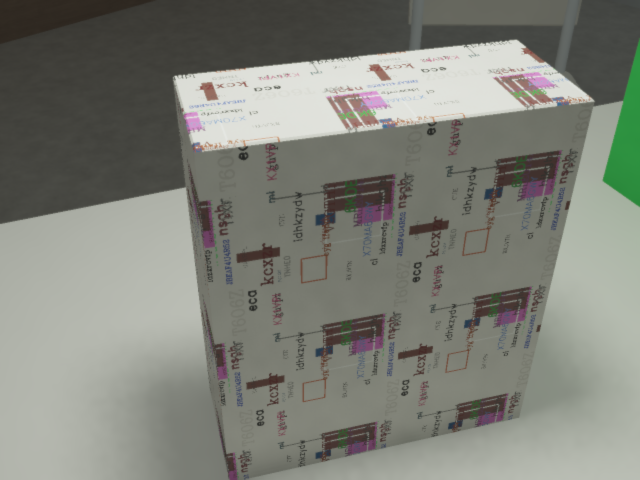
Question: Which would the camera see as farther away: the spot at column 196, row 384 or the spot at column 317, row 315?
(a) the spot at column 196, row 384 (b) the spot at column 317, row 315
Answer: (a)

Question: which one is more distant the box near column 374, row 243 or the spot at column 578, row 35
(a) the box near column 374, row 243 (b) the spot at column 578, row 35
Answer: (b)

Question: Less than 50cm from the camera: is that where the spot at column 404, row 254 is?
(a) Yes (b) No
Answer: (a)

Question: How far off is the box near column 374, row 243 from the spot at column 317, row 315?
(a) 11.7cm (b) 4.1cm (c) 6.9cm (d) 19.7cm
Answer: (b)

Question: Tell me how far into the scene the spot at column 37, row 353 sits, measured from the camera.
(a) 26.8cm (b) 44.2cm
Answer: (b)

Question: From the spot at column 196, row 384, how far is the spot at column 37, row 353?
(a) 6.5cm (b) 9.9cm
Answer: (b)

Question: When you look at this photo, can you tell me which of the two, the spot at column 93, row 110 or the spot at column 277, row 361, is positioned farther away from the camera that took it?
(a) the spot at column 277, row 361 (b) the spot at column 93, row 110
Answer: (b)

